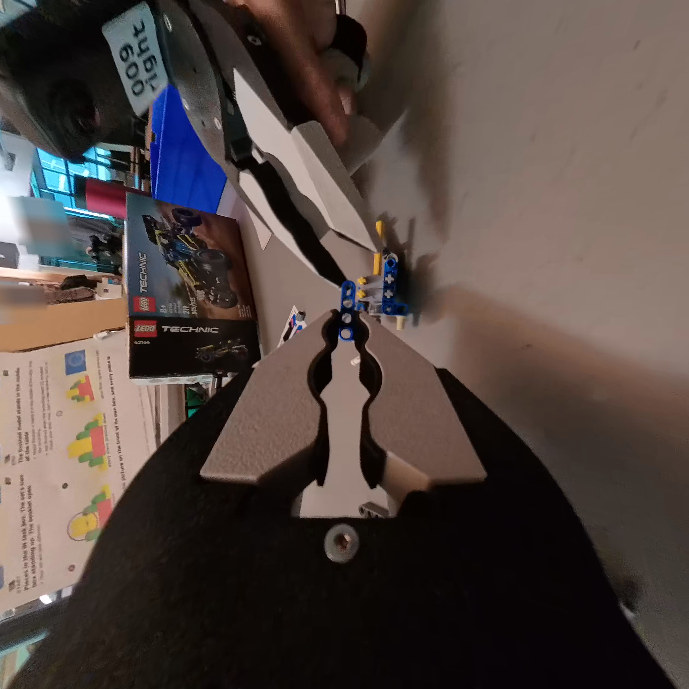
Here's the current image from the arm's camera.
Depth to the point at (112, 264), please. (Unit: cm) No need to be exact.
~215 cm
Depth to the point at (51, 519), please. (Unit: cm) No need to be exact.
~33 cm
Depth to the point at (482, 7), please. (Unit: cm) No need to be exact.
~15 cm
